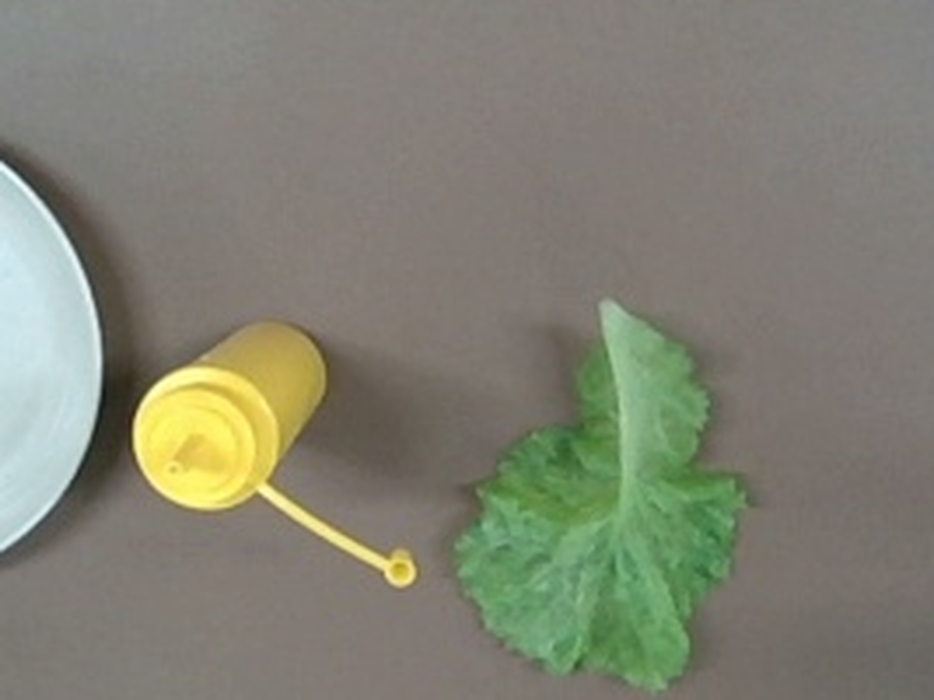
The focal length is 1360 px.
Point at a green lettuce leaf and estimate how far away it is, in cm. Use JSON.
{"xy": [603, 537], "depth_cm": 57.1}
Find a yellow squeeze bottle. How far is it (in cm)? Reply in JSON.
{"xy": [211, 428], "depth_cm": 42.6}
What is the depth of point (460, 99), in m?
0.56
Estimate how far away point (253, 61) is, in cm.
55.5
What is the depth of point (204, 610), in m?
0.60
